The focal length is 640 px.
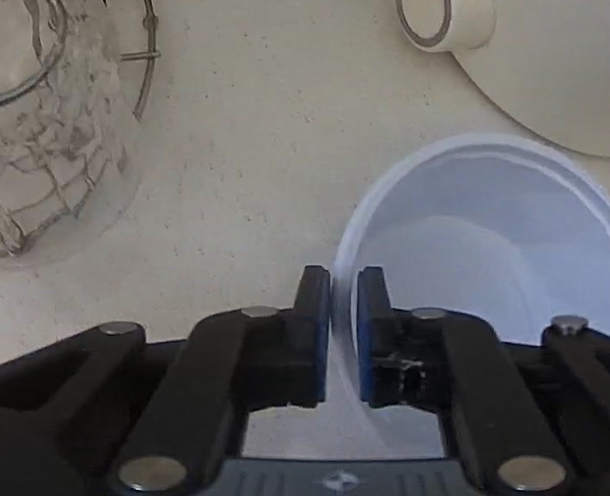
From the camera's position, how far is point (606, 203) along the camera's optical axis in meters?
0.194

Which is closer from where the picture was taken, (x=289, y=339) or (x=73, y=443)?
(x=73, y=443)

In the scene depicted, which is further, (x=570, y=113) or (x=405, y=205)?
(x=570, y=113)

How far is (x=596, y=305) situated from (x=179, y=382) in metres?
0.165

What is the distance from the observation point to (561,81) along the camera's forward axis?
21.8 centimetres

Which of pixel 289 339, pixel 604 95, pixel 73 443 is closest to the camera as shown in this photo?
pixel 73 443

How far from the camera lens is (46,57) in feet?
0.406

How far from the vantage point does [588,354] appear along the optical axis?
9.0cm

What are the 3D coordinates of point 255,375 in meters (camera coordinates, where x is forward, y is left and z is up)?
(0.104, 0.008, -0.021)

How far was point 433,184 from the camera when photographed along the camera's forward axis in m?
0.198

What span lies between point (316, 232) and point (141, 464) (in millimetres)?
160

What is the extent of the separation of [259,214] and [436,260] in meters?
0.062

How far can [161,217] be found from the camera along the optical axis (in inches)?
8.27

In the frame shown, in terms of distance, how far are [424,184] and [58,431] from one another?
147 millimetres

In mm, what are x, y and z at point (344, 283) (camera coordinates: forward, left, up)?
(165, -10, -9)

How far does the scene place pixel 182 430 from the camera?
0.242 ft

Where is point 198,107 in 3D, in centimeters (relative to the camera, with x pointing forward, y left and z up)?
(22.4, 3.9, 4.9)

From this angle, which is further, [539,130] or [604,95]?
[539,130]

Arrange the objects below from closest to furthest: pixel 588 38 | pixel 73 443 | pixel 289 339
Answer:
1. pixel 73 443
2. pixel 289 339
3. pixel 588 38

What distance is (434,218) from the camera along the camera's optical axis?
0.213 metres

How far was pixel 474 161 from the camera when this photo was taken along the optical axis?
193mm

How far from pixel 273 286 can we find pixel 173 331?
0.119 feet

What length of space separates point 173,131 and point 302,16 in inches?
2.90
